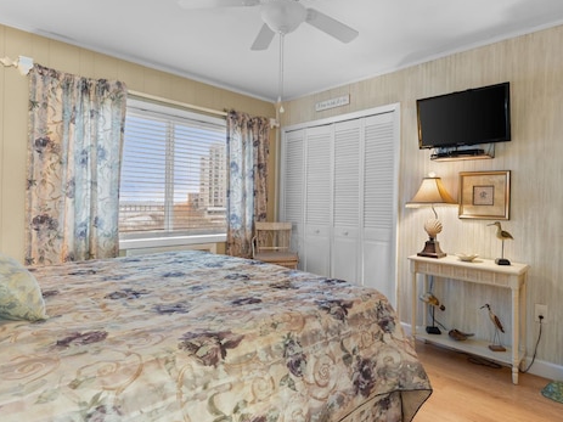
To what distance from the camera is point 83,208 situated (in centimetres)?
315

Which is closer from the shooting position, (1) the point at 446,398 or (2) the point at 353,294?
(2) the point at 353,294

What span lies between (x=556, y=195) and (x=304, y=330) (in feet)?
7.62

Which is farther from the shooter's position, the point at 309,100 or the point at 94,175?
the point at 309,100

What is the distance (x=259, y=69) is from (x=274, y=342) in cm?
315

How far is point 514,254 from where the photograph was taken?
2665mm

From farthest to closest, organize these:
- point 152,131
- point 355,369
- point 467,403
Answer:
point 152,131
point 467,403
point 355,369

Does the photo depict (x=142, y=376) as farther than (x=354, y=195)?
No

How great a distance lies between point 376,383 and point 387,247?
218 cm

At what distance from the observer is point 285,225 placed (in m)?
4.41

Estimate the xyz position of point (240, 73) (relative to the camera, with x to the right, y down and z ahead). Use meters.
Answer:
(-0.44, -1.50, 3.80)

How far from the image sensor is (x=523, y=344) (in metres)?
2.61

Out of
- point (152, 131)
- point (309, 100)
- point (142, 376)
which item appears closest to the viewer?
point (142, 376)

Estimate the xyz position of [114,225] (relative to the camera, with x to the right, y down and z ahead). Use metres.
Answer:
(-1.52, 0.13, 3.29)

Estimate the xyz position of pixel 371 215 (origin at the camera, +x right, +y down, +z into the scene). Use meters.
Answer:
(0.97, 0.05, 3.71)

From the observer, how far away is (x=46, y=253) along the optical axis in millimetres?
3008

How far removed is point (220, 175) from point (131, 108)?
118cm

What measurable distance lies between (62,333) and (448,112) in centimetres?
305

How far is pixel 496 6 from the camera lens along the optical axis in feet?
7.64

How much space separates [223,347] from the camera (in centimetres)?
113

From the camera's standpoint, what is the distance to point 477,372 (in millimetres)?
2605

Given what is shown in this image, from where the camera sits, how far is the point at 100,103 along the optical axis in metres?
3.25

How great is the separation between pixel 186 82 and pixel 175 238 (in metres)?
1.72
